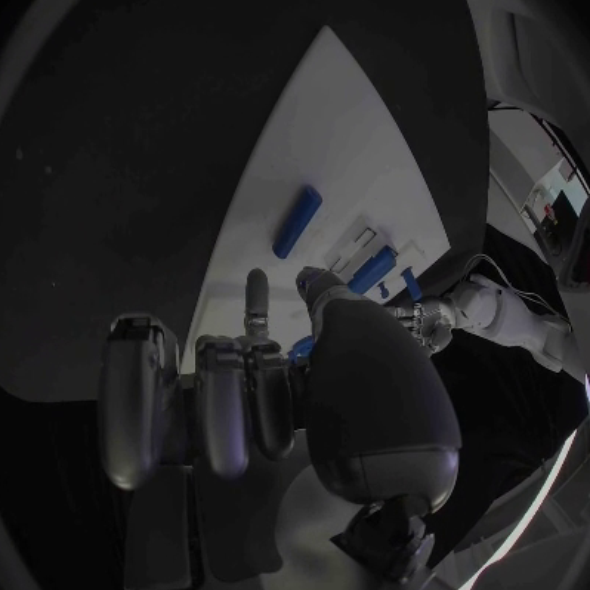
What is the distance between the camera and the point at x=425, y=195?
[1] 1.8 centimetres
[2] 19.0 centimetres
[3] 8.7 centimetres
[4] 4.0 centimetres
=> [2] 19.0 centimetres
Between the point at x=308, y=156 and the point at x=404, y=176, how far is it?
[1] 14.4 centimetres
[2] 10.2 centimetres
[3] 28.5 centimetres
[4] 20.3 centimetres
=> [2] 10.2 centimetres
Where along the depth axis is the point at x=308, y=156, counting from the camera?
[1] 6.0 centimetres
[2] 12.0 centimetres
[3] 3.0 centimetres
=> [2] 12.0 centimetres
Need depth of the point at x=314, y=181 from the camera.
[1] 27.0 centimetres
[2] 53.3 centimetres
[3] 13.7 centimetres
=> [3] 13.7 centimetres
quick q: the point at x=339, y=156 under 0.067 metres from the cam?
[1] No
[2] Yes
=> [1] No
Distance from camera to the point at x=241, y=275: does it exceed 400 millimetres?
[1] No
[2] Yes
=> [1] No
